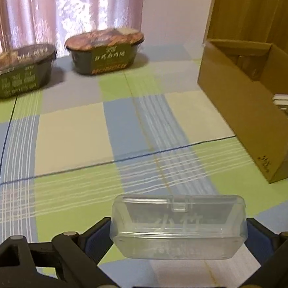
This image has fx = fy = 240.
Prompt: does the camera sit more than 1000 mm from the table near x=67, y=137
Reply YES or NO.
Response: NO

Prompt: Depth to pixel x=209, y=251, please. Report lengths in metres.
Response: 0.135 m

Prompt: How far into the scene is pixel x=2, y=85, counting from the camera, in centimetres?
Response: 51.2 cm

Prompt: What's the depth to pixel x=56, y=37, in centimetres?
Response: 139.7 cm

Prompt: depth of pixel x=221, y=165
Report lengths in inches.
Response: 16.6 in

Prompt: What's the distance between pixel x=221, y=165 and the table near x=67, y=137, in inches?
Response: 11.5 in

